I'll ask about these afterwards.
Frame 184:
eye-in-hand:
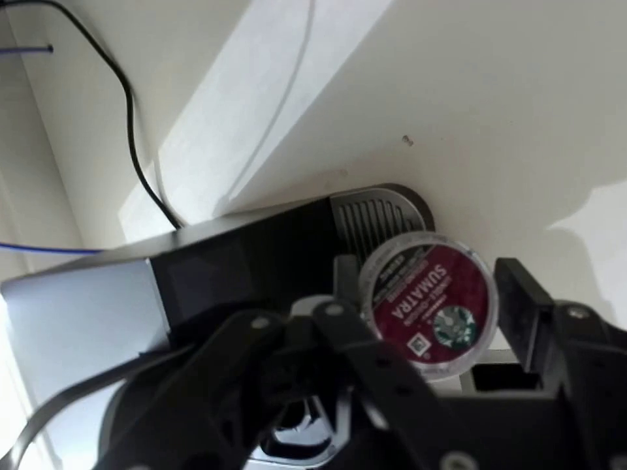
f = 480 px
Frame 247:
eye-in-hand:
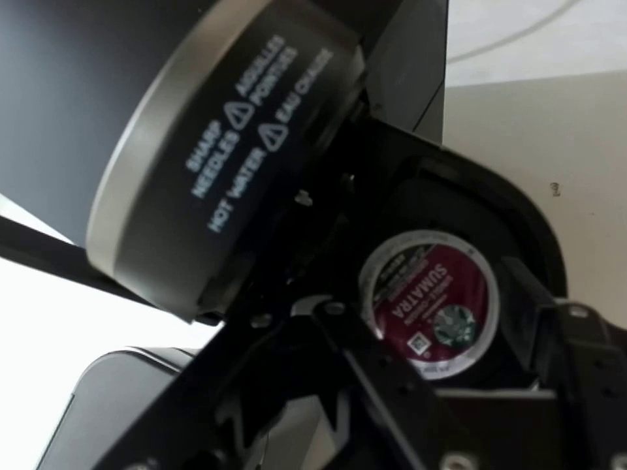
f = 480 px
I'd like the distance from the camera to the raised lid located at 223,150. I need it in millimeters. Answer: 119 millimetres.
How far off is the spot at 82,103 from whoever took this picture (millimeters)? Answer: 235 millimetres.
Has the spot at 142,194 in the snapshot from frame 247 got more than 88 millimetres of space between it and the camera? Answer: Yes.
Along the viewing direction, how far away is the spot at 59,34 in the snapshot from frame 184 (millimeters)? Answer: 849 millimetres.
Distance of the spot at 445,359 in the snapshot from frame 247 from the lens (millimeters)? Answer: 149 millimetres.
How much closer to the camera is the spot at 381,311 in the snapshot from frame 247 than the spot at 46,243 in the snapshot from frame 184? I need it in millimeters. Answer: 762 millimetres.
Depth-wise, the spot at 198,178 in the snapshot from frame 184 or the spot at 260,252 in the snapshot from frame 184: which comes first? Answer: The spot at 260,252 in the snapshot from frame 184.
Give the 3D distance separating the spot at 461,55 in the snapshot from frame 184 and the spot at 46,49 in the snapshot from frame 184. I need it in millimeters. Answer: 731 millimetres.
